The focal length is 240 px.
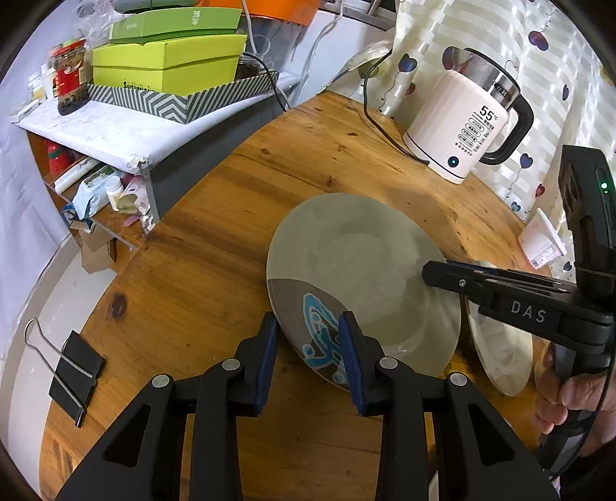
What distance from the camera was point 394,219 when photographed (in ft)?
0.609

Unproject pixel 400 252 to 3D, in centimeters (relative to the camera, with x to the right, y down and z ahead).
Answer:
(7.6, -0.5, 17.8)

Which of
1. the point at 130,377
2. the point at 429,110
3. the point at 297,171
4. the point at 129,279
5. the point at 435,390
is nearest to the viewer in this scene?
the point at 435,390

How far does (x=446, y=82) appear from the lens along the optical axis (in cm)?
25.3

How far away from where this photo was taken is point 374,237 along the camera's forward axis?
7.01 inches

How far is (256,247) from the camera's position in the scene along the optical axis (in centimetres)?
15.7

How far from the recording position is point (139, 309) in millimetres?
110

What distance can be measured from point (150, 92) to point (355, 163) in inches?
10.83

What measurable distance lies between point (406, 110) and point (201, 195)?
510 millimetres

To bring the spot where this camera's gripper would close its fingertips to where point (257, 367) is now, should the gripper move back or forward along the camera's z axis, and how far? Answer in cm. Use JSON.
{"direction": "back", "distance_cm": 5.4}

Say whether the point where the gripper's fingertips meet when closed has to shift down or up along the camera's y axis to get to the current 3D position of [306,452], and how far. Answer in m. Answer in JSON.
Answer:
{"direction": "down", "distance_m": 0.070}

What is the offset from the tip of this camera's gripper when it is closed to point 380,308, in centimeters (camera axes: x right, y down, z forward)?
(5.0, -0.1, 2.0)

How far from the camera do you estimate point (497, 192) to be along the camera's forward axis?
48.5cm

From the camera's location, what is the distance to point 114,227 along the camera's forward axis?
0.399 m

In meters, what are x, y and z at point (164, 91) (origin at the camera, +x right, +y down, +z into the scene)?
(-0.167, -0.197, 0.190)

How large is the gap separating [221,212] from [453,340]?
0.632ft

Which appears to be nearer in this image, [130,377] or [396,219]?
[130,377]

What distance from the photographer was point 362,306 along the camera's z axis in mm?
148

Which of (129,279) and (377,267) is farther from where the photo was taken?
(377,267)

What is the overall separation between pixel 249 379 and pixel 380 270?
0.406 feet

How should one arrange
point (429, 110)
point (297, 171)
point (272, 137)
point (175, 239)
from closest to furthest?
point (175, 239), point (297, 171), point (272, 137), point (429, 110)

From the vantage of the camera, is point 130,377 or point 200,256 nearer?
point 130,377

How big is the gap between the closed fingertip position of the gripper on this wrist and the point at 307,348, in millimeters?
21

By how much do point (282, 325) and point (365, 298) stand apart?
6.4 cm

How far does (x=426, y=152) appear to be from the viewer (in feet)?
1.101

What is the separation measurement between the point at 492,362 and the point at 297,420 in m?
0.180

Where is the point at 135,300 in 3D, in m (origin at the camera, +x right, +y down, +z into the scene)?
(-0.101, 0.025, 0.112)
